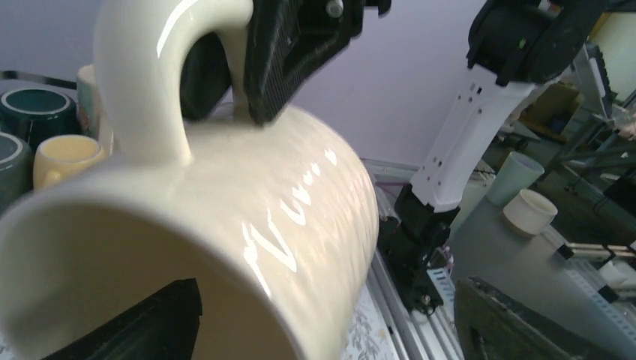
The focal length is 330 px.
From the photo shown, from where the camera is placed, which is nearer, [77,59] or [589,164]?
[77,59]

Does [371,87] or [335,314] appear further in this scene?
[371,87]

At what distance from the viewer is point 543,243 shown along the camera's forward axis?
2.602 ft

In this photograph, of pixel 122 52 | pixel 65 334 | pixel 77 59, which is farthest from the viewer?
pixel 77 59

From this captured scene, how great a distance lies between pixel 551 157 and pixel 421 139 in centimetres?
397.1

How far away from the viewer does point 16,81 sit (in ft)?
1.521

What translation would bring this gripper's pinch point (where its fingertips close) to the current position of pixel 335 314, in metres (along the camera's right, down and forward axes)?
(0.002, -0.002, -0.017)

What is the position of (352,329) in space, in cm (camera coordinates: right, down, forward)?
(4.6, 20.4, 43.9)

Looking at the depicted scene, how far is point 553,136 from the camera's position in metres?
4.060

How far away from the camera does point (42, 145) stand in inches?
13.56

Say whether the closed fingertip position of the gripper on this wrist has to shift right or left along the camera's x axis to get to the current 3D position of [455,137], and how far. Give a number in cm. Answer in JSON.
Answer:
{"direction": "right", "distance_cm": 16.9}

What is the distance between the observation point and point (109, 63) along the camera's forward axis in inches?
2.41

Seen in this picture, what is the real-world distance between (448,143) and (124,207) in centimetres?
41.2

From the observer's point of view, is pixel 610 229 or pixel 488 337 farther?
pixel 610 229

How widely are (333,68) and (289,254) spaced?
64.4 centimetres

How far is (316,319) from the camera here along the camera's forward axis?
6.9 cm

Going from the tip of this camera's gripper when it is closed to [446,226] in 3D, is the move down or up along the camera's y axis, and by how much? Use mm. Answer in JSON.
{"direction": "down", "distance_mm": 36}

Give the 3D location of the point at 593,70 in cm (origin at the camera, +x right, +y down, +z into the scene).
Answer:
(48.8, -19.3, 57.2)

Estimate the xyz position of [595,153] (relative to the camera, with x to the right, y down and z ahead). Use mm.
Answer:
(3058, -285, 3548)

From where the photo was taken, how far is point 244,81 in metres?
0.095

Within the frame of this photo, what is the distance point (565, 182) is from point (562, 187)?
18.2 centimetres

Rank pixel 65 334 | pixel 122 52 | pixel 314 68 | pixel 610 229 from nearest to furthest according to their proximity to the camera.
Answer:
pixel 122 52
pixel 65 334
pixel 314 68
pixel 610 229

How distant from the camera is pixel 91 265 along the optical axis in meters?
0.100

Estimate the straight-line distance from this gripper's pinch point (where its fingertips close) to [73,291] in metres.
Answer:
0.076

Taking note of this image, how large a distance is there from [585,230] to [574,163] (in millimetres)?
1347

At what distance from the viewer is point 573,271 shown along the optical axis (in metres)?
0.738

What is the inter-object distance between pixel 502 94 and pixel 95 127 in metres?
0.506
